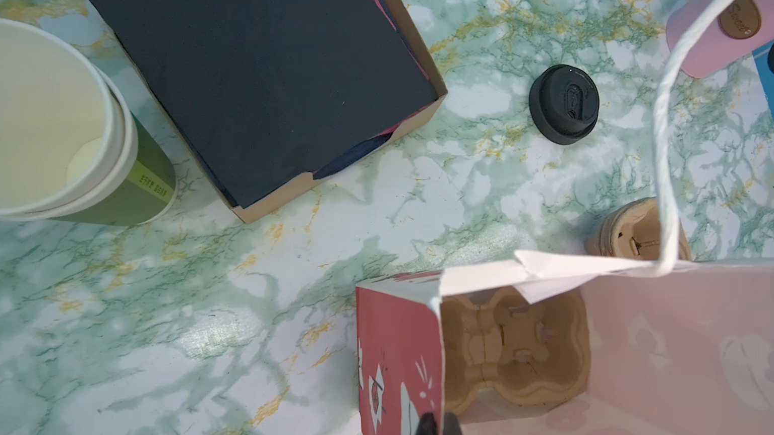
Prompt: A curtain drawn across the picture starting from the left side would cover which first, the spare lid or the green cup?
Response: the green cup

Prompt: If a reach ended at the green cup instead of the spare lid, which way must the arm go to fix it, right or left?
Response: right

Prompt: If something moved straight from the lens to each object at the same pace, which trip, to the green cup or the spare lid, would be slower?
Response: the spare lid

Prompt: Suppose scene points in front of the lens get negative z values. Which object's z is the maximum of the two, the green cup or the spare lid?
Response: the green cup

